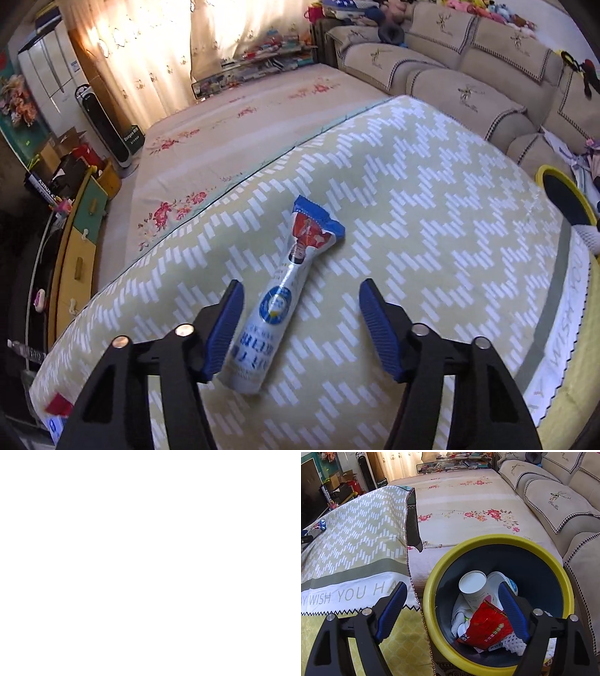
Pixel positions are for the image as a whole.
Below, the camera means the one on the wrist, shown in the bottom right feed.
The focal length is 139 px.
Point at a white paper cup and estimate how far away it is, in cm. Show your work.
Pixel: (473, 585)
Edges: (463, 596), (485, 584)
Size in the image = sqrt((485 - 463)**2 + (596 - 584)**2) = 25 px
Real size ~ 4.5 cm
Distance from the camera = focal length * real size / size in the image = 139 * 4.5 / 25 = 25.0 cm
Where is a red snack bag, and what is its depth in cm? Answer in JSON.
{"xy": [486, 628], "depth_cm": 20.0}
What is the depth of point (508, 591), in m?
0.10
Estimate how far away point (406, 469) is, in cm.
225.5
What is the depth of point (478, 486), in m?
1.50
